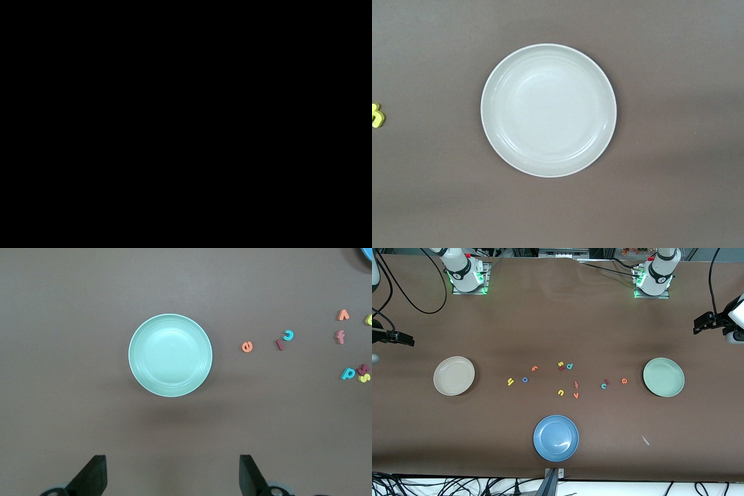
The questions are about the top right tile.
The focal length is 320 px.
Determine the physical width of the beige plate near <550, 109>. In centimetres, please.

About 19.9cm across.

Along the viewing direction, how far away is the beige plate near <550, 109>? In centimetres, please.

That's 48.2cm.

